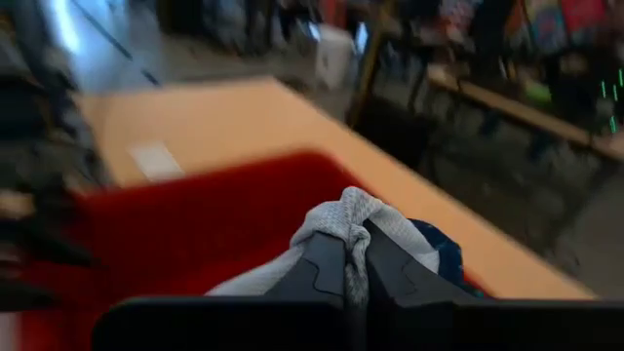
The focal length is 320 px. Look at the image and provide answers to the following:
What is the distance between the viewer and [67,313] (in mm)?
367

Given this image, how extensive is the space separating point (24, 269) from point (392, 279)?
0.412 m

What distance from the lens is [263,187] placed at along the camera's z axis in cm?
49.9

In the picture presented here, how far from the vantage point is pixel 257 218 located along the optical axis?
51.4 cm

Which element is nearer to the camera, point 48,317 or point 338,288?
point 338,288

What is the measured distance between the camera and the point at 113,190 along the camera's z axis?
0.393 m

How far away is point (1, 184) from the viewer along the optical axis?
31.2 cm

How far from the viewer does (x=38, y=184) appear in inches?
12.98

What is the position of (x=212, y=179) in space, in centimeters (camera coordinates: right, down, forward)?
(-14.4, 0.4, 44.9)

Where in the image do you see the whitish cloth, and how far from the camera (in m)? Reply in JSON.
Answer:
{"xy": [343, 216], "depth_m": 0.100}

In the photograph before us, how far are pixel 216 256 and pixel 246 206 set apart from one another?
0.094 m

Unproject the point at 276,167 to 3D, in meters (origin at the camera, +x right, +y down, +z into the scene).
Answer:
(-0.057, -0.015, 0.497)

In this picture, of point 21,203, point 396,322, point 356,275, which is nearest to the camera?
point 396,322

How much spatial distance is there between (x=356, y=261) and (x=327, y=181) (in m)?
0.464

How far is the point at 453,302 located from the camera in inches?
1.56

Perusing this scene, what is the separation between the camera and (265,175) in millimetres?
493

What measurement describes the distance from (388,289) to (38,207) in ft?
1.272

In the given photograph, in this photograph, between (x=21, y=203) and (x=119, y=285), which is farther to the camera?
(x=119, y=285)
